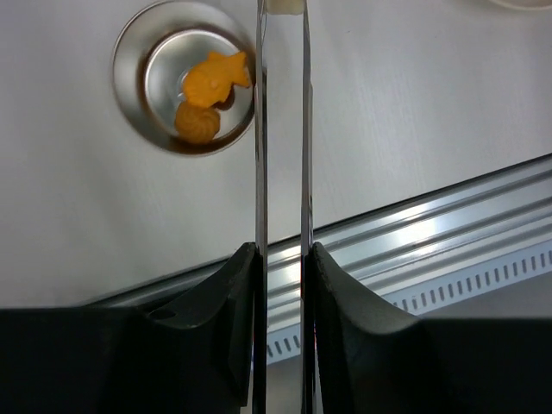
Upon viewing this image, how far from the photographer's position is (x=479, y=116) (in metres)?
0.340

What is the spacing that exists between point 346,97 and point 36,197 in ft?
1.044

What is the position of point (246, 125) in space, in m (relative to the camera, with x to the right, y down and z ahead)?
(-0.032, -0.076, 0.311)

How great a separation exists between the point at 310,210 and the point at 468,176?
0.172 metres

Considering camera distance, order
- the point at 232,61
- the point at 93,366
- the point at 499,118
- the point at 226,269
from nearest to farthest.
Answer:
the point at 93,366, the point at 226,269, the point at 232,61, the point at 499,118

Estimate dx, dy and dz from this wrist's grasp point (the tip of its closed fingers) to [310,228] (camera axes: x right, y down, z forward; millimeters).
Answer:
(31, 3, 204)

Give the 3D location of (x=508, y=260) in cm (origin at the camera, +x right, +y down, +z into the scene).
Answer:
(26.1, 6.1, 38.1)

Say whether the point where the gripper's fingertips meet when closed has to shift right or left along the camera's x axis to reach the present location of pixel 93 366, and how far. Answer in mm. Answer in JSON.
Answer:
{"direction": "left", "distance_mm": 18}

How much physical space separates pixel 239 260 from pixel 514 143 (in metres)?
0.356

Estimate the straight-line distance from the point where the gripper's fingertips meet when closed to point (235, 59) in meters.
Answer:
0.204

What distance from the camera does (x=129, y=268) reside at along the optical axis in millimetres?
351

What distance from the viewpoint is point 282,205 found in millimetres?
346

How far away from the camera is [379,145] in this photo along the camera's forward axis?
1.115 ft

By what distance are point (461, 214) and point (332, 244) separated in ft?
0.473

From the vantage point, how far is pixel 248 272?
10.9cm

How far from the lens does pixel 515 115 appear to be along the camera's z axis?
1.122 ft

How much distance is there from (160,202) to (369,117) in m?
0.224

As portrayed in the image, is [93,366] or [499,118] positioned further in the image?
[499,118]

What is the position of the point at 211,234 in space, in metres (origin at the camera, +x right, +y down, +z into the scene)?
(-0.071, 0.027, 0.349)

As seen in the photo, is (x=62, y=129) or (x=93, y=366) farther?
(x=62, y=129)

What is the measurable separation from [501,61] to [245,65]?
0.252 metres

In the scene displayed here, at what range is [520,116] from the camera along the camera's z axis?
0.343 m

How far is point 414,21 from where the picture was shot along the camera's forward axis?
314 millimetres

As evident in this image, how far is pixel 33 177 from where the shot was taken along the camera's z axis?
322 millimetres

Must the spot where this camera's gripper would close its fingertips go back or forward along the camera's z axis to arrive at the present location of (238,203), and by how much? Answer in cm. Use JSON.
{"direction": "forward", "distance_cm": 19.4}

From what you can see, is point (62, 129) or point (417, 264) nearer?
point (62, 129)

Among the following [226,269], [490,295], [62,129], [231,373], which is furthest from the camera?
[490,295]
